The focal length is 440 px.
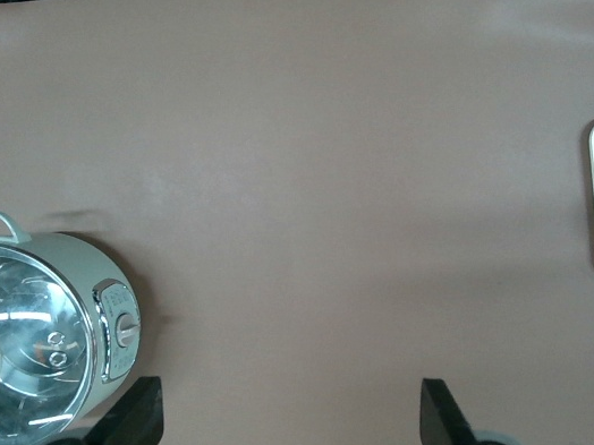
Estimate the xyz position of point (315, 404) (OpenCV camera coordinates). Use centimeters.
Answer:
(2.7, 25.7, 60.9)

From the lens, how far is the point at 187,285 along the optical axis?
616 mm

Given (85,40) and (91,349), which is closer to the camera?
(91,349)

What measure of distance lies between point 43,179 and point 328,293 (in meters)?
0.425

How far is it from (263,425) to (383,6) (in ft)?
1.969

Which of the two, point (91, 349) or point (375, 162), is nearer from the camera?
point (91, 349)

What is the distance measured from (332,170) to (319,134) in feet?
0.171

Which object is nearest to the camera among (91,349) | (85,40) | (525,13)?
(91,349)

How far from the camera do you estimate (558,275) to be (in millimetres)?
582

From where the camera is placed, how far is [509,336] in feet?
1.931

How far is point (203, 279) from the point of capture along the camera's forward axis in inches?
24.19

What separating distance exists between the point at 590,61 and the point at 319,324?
0.510 meters

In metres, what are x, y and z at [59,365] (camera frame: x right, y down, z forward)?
(-0.290, 0.175, 0.543)

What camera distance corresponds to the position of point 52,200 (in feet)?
2.050

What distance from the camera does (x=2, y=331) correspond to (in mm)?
561

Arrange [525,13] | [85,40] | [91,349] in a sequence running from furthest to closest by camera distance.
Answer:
[85,40] > [525,13] > [91,349]

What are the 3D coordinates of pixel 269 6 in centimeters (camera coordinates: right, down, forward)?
(-3.7, -29.0, 59.8)

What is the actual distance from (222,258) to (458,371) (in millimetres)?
364

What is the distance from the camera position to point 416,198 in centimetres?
59.2

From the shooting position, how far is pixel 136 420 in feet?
0.427

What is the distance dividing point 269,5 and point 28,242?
425 mm

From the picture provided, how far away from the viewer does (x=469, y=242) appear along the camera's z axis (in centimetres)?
58.9

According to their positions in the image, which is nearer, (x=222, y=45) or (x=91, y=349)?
(x=91, y=349)
